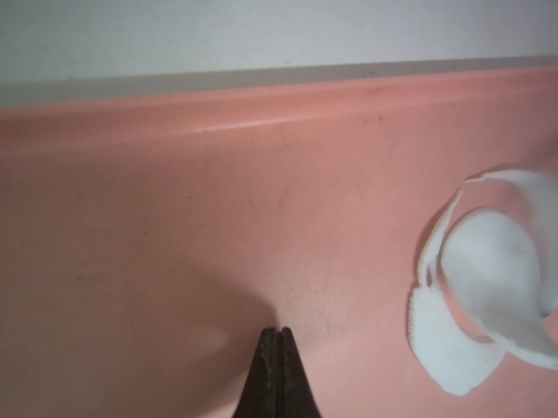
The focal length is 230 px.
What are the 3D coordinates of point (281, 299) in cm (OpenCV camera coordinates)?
(0.1, 3.4, 9.5)

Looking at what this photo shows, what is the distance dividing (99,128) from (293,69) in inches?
2.87

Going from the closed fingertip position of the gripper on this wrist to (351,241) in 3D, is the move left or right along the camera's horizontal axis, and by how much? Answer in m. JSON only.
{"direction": "right", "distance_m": 0.031}

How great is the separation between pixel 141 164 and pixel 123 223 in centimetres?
1.9

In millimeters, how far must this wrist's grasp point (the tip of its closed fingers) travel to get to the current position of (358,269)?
43

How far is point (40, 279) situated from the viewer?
0.238 feet

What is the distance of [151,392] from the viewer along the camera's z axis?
8.2cm

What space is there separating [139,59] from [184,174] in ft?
0.135

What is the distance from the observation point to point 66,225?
0.241ft

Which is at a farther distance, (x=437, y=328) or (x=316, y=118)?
(x=437, y=328)

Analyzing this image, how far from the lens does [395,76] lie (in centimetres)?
10.9

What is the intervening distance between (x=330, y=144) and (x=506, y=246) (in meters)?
0.118

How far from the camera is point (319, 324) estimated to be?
3.96 inches

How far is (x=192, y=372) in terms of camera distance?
0.086 m

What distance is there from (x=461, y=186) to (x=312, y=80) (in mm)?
93

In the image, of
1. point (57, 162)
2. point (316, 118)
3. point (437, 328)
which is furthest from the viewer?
point (437, 328)

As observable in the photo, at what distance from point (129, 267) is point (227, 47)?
0.271 ft

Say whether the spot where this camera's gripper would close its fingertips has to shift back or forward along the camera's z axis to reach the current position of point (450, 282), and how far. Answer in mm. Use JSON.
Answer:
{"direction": "forward", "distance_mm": 24}

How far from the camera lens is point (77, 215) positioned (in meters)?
0.074

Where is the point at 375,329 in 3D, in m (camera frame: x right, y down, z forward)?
(0.045, 0.053, 0.109)

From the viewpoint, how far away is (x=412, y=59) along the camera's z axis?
0.365 ft

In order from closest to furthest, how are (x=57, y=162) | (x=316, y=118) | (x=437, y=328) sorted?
(x=57, y=162) → (x=316, y=118) → (x=437, y=328)

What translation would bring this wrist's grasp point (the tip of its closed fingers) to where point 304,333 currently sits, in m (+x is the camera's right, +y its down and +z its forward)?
(0.010, 0.000, 0.003)

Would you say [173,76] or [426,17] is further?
[426,17]

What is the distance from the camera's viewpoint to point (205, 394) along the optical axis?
0.288ft

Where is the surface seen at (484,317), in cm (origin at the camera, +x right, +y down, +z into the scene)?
(10.5, 5.2, 11.9)

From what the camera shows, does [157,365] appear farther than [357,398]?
No
